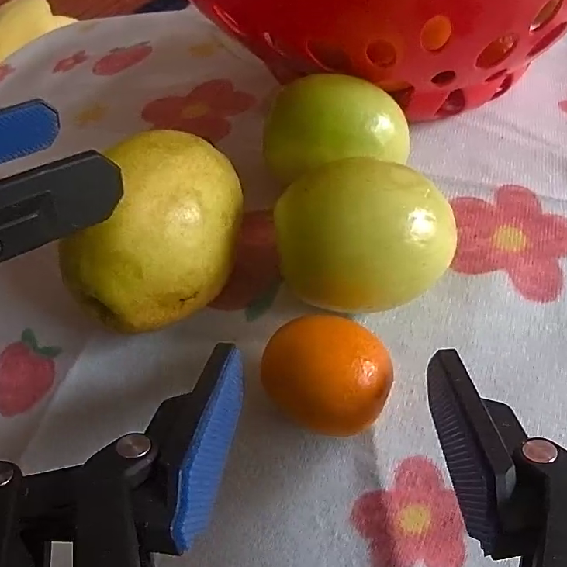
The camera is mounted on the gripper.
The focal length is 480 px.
Suppose the small orange at (328, 371) leans over sideways onto the yellow-green fruit at (143, 269). Which side of the small orange at (328, 371) should be propped, right or left, camera's view?
left

If a robot wrongly reported which side of the small orange at (328, 371) the yellow-green fruit at (143, 269) is on, what did it report, left or right?
right

